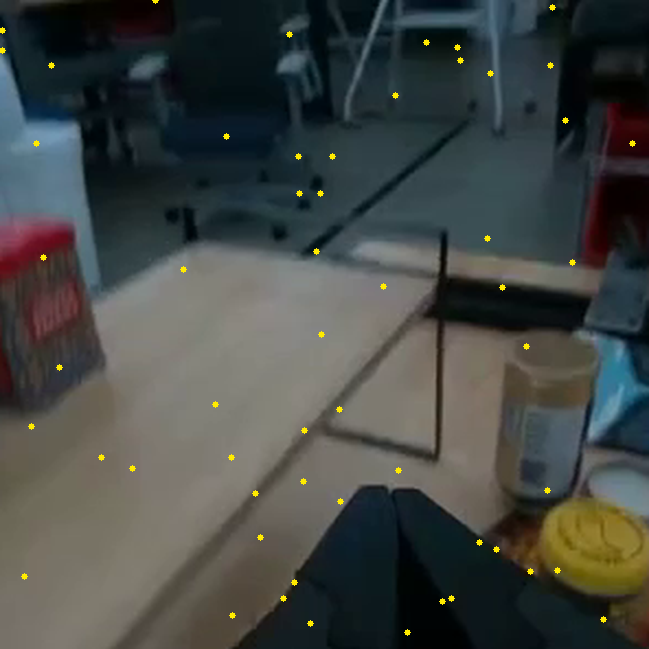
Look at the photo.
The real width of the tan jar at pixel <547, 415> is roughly 2.1 in.
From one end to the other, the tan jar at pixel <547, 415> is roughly 4.7 in.
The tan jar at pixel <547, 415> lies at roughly 17.3 in from the camera.
